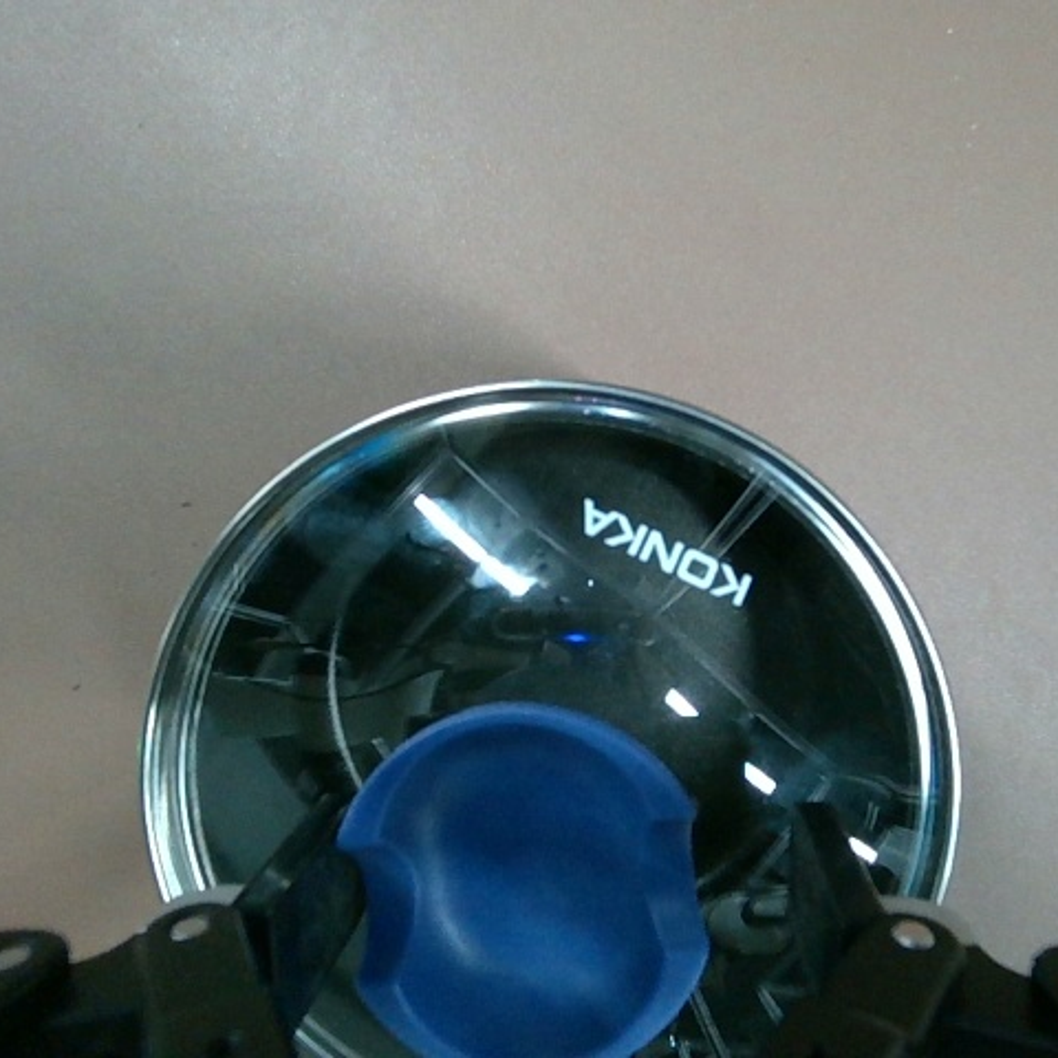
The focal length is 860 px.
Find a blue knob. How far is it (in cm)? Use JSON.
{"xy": [527, 884], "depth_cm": 13.5}
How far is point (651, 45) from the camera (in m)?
0.249
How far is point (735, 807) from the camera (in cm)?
17.5
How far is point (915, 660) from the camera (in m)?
0.169
